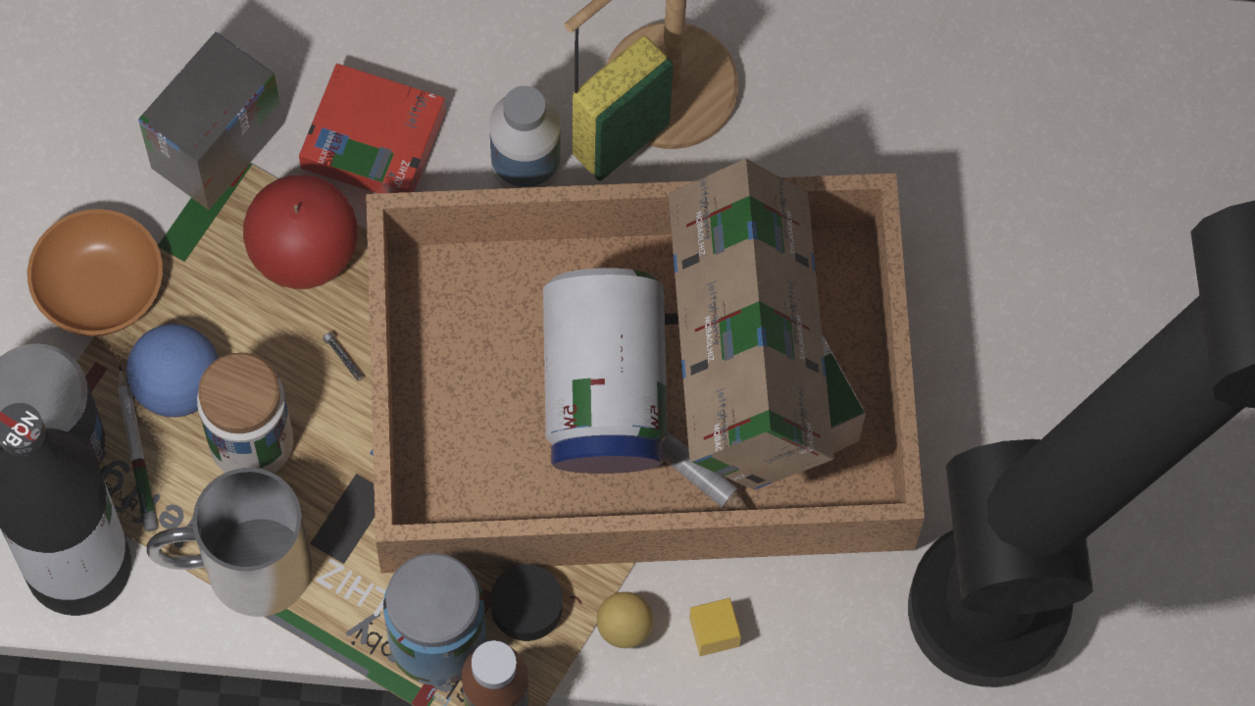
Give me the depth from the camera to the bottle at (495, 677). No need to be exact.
Estimated at 2.5 m.
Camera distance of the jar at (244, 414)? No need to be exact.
Its depth is about 2.5 m.
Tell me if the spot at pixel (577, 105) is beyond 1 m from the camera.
Yep.
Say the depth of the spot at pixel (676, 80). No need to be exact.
Somewhere near 2.7 m.
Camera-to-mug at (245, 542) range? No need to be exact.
Roughly 2.6 m from the viewpoint.
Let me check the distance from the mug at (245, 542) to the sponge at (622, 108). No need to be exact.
0.4 m
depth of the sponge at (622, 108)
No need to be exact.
Around 2.6 m.
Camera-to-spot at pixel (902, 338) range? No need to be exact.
2.6 m, roughly.
